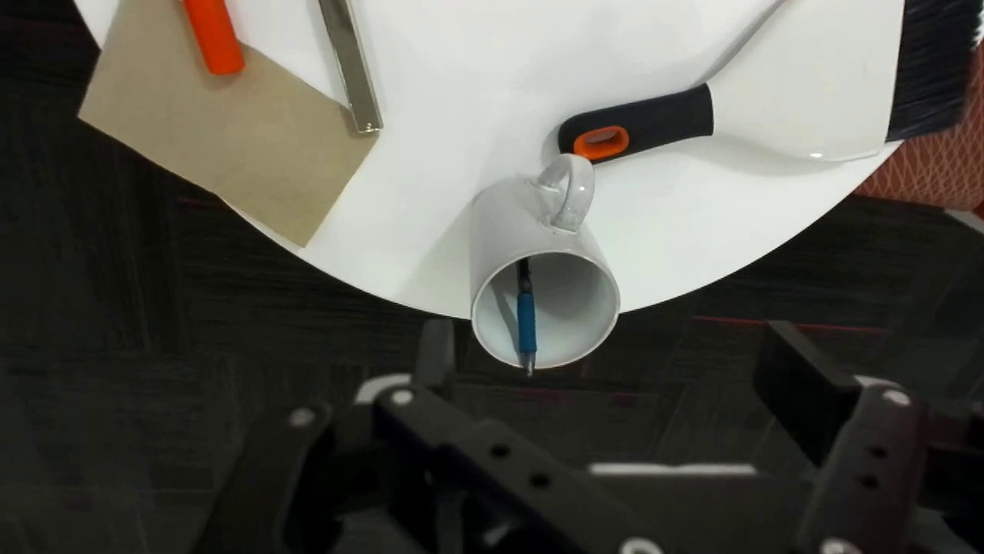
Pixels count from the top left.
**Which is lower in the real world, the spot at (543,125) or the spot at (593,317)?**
the spot at (543,125)

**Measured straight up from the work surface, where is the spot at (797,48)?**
2.0 centimeters

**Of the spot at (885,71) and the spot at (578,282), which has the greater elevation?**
the spot at (578,282)

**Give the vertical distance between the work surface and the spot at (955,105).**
1.8 centimeters

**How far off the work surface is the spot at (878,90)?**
1.9 centimeters

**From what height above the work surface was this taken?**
38.5 centimeters

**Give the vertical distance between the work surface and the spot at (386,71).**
0.0 centimeters

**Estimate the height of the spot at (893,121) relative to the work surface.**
1.9 centimeters

